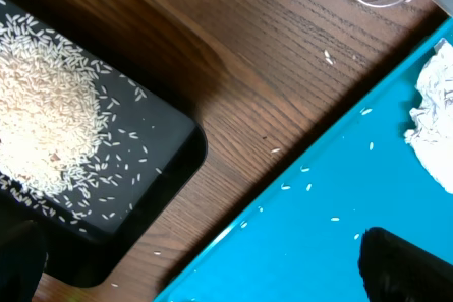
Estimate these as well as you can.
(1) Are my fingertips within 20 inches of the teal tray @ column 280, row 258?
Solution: yes
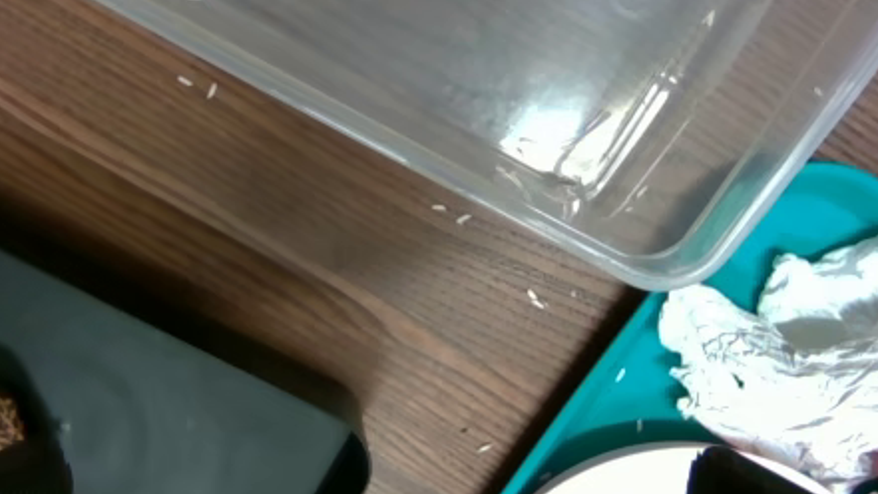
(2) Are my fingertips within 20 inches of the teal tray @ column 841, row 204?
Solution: yes
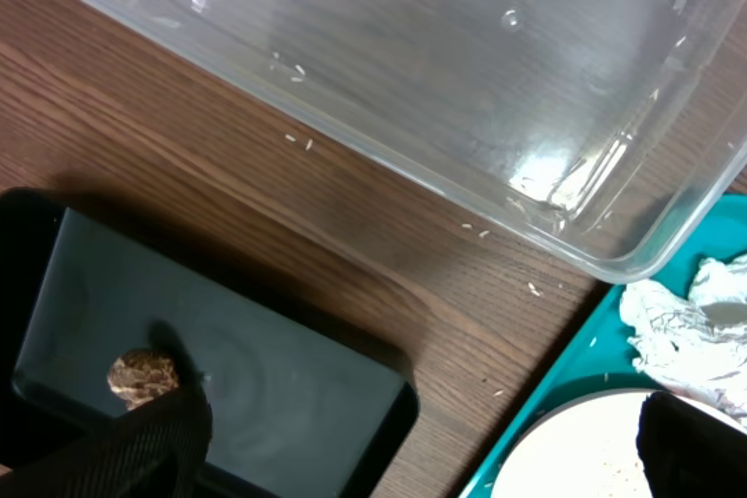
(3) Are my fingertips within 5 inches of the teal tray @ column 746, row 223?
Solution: no
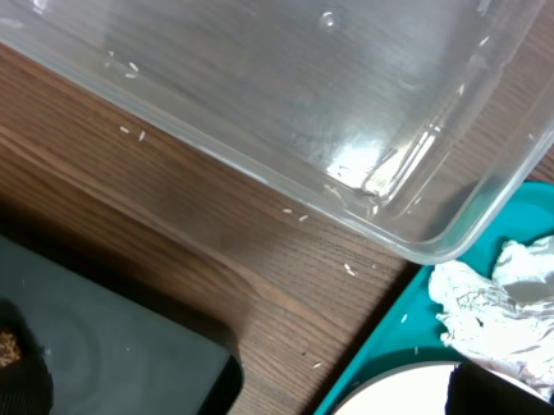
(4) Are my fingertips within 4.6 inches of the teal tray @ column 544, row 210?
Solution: no
